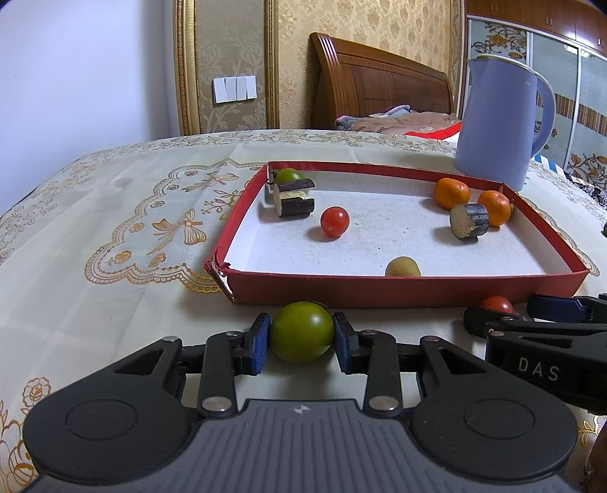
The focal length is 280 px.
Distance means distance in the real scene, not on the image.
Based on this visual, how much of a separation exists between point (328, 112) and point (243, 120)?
410 millimetres

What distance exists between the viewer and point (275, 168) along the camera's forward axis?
317mm

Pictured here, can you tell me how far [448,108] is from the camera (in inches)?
82.67

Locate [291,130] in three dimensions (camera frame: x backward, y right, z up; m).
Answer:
(-0.612, -0.019, 0.281)

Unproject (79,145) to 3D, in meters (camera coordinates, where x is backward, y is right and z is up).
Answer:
(-0.636, -0.686, 0.332)

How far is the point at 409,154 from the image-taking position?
1.593 ft

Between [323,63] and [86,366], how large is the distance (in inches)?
51.38

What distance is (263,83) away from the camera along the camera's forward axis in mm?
941

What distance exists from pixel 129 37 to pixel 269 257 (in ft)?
3.067

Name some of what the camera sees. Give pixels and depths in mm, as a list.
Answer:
- table (95, 303): 178 mm
- green fruit (302, 331): 131 mm

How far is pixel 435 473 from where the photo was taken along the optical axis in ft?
0.119

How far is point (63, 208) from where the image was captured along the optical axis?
321 millimetres

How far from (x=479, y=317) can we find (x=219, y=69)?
999 millimetres

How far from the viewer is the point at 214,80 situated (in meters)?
0.797

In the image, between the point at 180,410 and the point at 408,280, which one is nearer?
the point at 180,410

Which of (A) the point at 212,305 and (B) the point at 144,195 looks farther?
(B) the point at 144,195

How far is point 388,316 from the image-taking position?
6.97 inches

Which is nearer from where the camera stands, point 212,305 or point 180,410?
point 180,410
